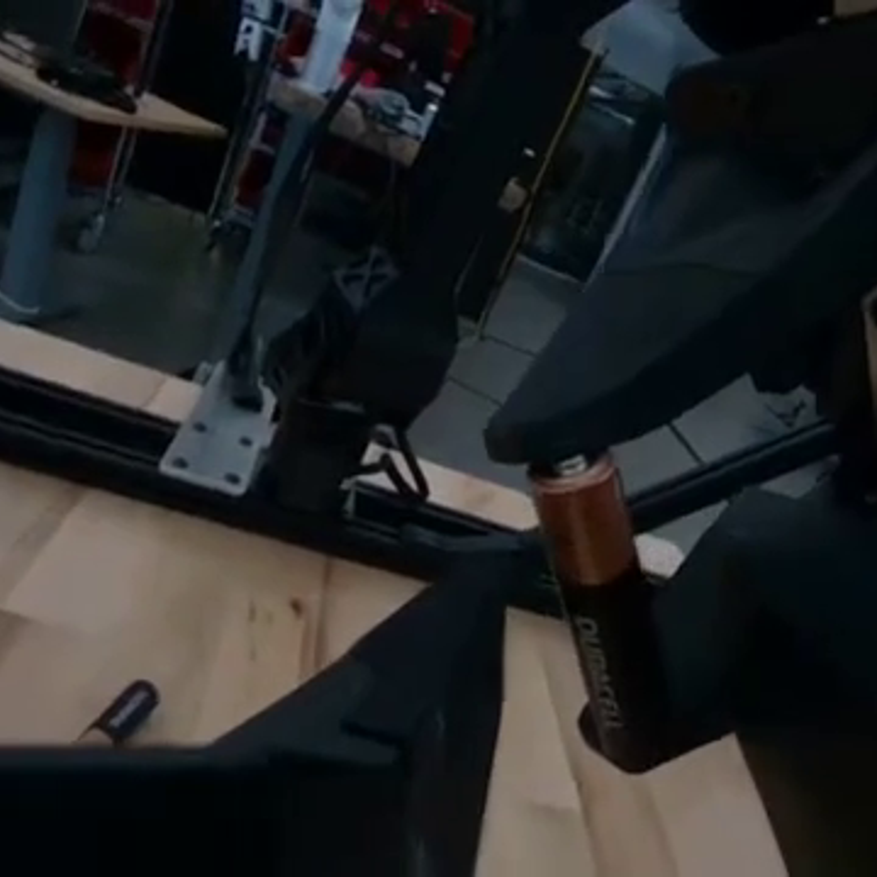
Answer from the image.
Question: I'd like to know the width of the copper-and-black cylindrical battery at pixel column 578, row 490. (Unit: centimetres)
Answer: 1.0cm

Question: Could you estimate how far the copper-and-black cylindrical battery at pixel column 578, row 490 is from the camera? (Unit: centimetres)
Answer: 8.9cm

